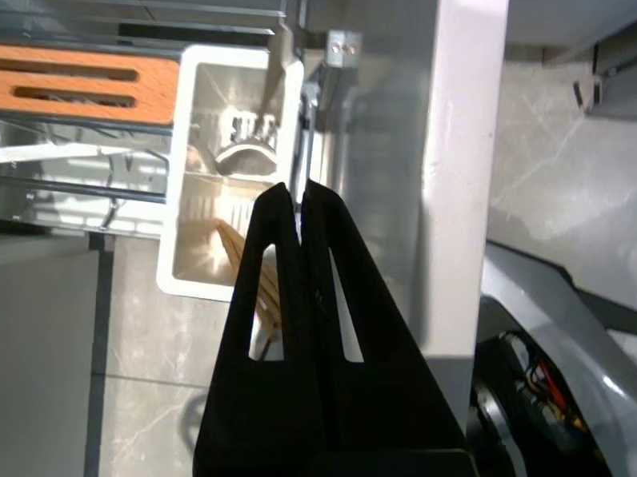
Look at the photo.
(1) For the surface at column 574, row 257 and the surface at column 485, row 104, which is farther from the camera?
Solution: the surface at column 574, row 257
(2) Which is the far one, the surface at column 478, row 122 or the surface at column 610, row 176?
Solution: the surface at column 610, row 176
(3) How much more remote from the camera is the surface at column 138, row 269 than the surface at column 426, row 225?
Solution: 761 mm
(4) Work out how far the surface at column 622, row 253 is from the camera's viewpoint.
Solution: 930 mm
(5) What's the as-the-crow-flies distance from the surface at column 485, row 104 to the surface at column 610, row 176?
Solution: 913 mm
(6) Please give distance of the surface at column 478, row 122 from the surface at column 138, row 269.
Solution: 842 mm
